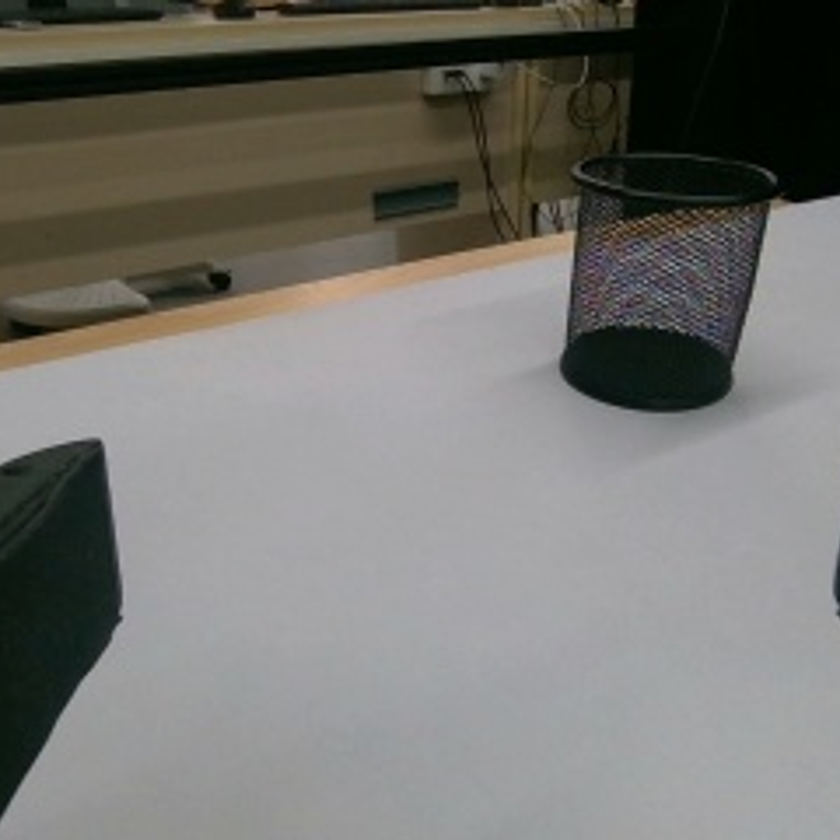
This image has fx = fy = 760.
**Can you estimate how wide the cup at [670, 229] actually is?
[A] 7.6 centimeters [B] 12.5 centimeters [C] 4.6 centimeters**
[A] 7.6 centimeters

